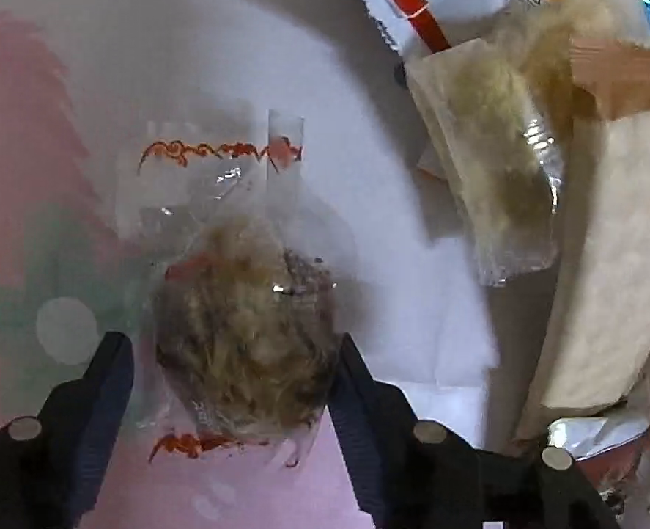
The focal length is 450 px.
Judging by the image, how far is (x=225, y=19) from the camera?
12.6 cm

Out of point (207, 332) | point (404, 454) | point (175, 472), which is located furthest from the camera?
point (175, 472)

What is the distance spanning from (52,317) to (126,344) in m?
0.03

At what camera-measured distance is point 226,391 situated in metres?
0.10

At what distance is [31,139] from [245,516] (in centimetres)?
13.8

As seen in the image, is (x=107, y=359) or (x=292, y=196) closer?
(x=107, y=359)

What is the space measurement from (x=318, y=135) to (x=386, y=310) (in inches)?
2.20

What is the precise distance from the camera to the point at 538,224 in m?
0.11

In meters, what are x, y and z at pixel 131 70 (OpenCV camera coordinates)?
(-0.058, -0.060, 0.121)

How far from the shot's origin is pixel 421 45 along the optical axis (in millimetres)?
104

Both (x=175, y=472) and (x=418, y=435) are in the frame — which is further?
(x=175, y=472)

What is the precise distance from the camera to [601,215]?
8.7 centimetres

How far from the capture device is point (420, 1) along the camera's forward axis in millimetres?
95

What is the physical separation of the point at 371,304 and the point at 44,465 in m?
0.10

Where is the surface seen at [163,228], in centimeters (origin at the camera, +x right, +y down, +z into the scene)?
(-4.4, -1.0, 11.7)

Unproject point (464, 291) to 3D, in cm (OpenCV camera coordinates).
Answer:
(4.5, 0.9, 14.0)

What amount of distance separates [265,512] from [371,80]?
14.0 centimetres

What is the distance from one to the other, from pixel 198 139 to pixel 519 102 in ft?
0.29

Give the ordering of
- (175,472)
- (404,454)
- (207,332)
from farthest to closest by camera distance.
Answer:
(175,472) > (207,332) > (404,454)

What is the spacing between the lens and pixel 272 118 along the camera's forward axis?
125 mm

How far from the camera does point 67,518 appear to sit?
5.9 cm

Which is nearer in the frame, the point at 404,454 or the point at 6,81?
the point at 404,454

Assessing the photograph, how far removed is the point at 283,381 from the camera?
0.10 meters
